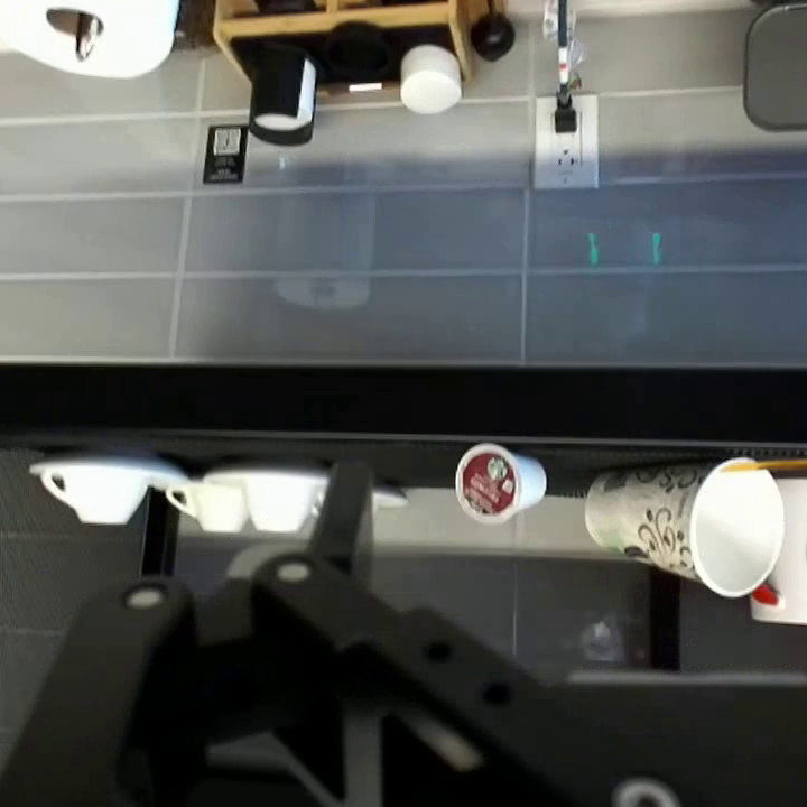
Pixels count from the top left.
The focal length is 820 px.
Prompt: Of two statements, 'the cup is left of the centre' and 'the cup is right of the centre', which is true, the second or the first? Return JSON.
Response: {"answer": "the second"}

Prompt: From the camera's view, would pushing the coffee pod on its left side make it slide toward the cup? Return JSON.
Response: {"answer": "yes"}

